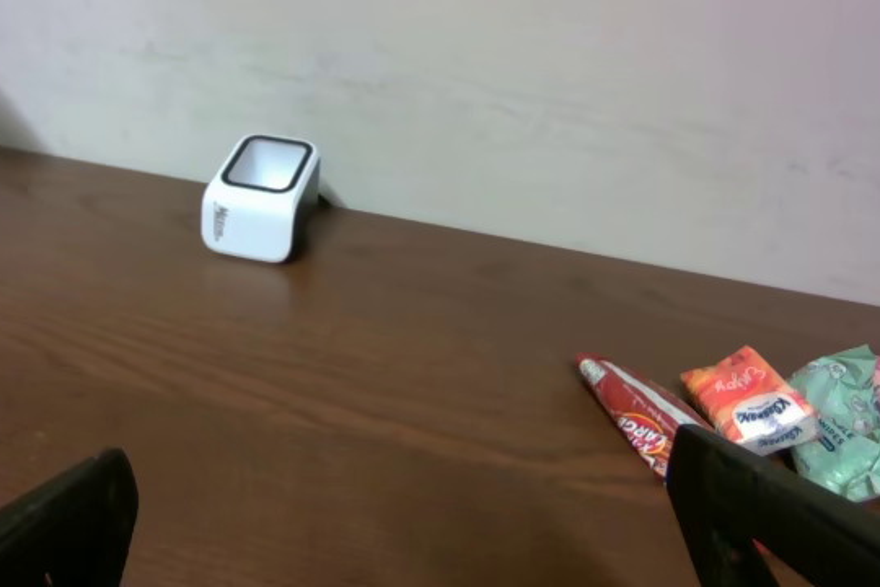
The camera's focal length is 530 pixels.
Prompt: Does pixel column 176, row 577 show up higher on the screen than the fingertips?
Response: no

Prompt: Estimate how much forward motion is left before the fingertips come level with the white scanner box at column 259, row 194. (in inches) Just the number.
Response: 15.7

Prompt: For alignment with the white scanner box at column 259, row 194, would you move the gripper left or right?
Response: left

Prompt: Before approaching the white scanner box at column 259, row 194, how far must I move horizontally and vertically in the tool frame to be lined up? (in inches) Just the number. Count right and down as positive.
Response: [-4.7, 1.9]

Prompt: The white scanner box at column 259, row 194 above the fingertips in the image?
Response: yes

